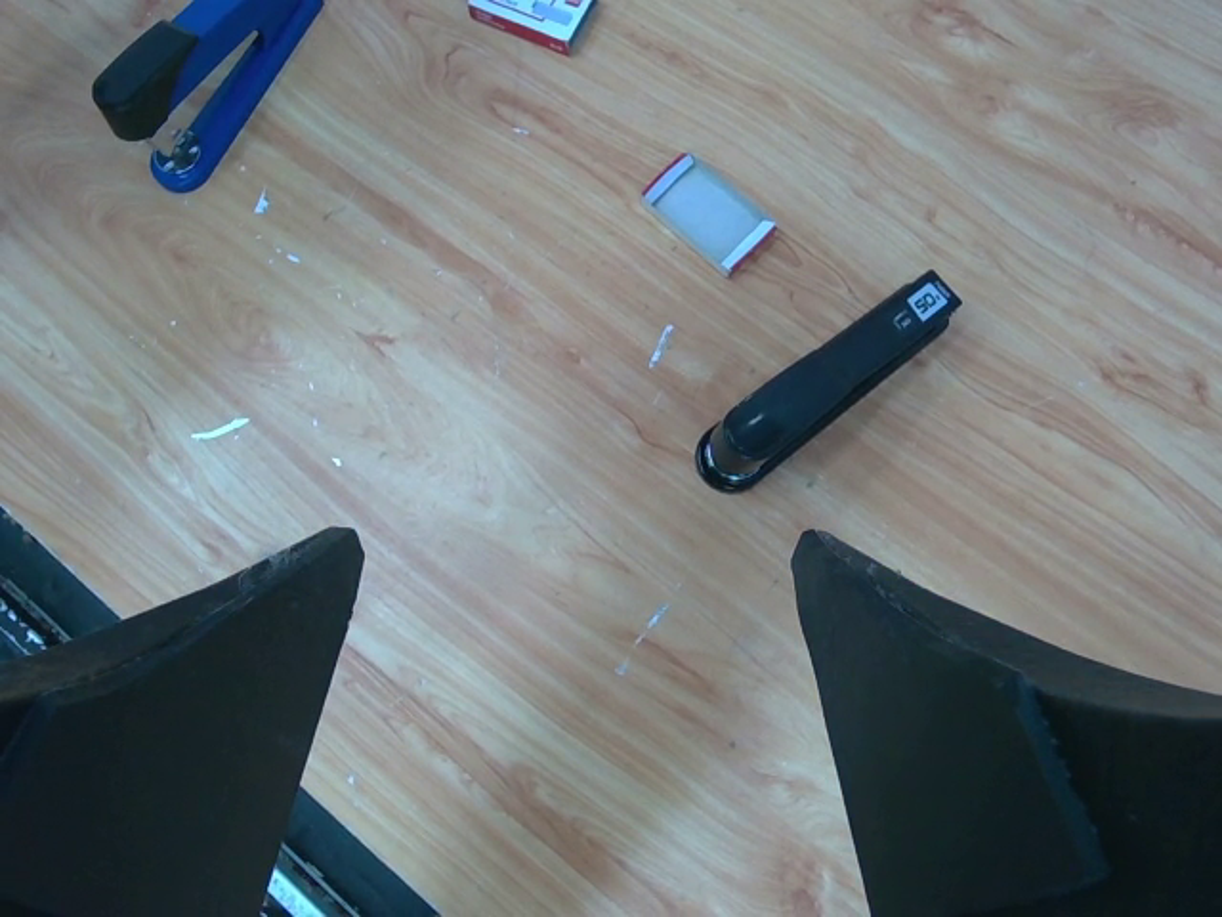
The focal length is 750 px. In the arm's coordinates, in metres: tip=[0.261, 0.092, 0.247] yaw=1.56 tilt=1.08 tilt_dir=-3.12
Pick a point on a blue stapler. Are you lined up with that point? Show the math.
Blue stapler: pixel (172, 58)
Going straight down, the gripper lands at: (616, 589)
Offset right in the image: about -0.237 m
Offset up in the image: about 0.276 m
Image right, in the arm's axes = (cos(yaw), sin(yaw)) = (cos(1.56), sin(1.56)) = (0.011, 1.000)
Image up, in the arm's axes = (-sin(yaw), cos(yaw)) = (-1.000, 0.011)
Move = offset right * image right + offset up * image up = -0.237 * (0.011, 1.000) + 0.276 * (-1.000, 0.011) = (-0.279, -0.234) m
New position = tip + move = (0.261, 0.092) + (-0.279, -0.234) = (-0.018, -0.142) m
Distance to move = sqrt((-0.279)^2 + (-0.234)^2) = 0.364 m
Lined up (within 0.02 m)? 0.364 >= 0.02, so no
